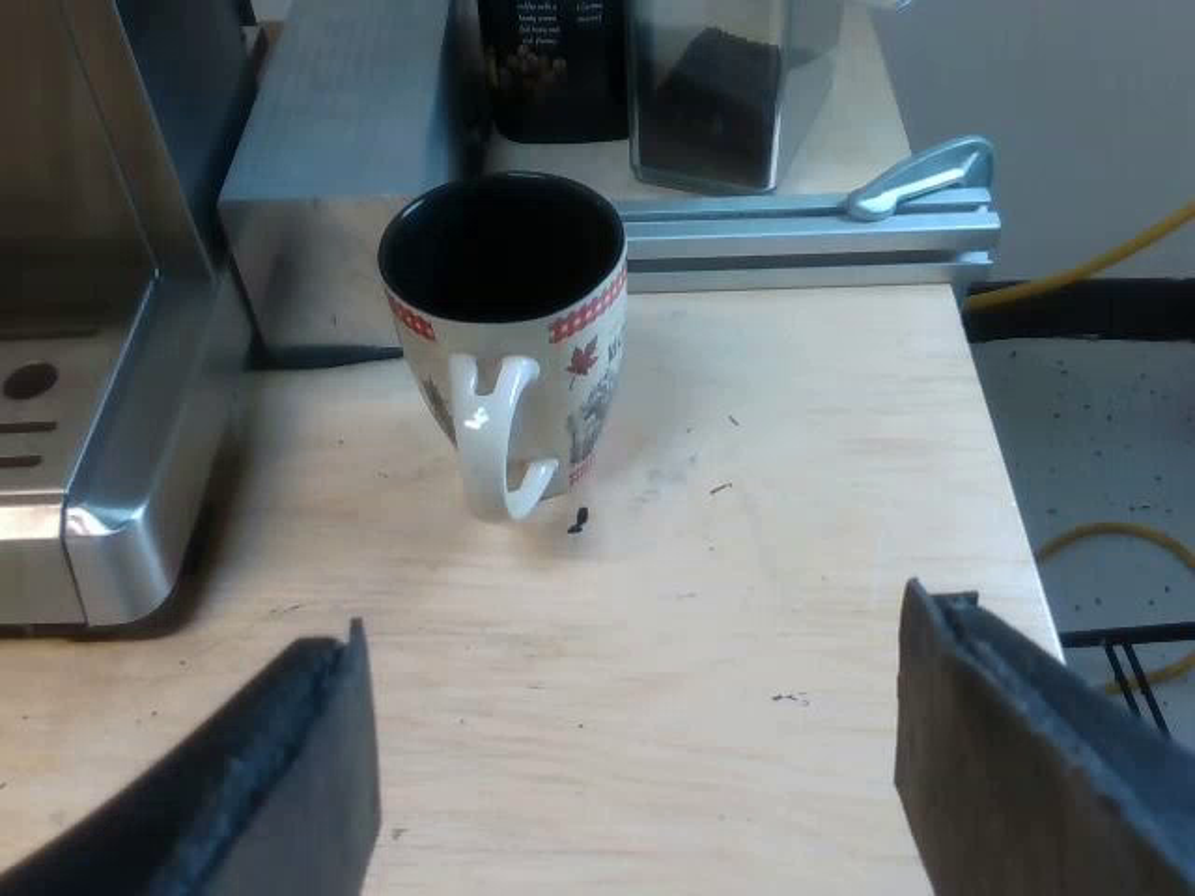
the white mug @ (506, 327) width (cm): 7
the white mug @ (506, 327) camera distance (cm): 35
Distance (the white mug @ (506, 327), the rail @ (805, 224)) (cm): 20
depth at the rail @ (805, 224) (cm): 50
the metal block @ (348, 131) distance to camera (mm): 458
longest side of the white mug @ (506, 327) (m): 0.12
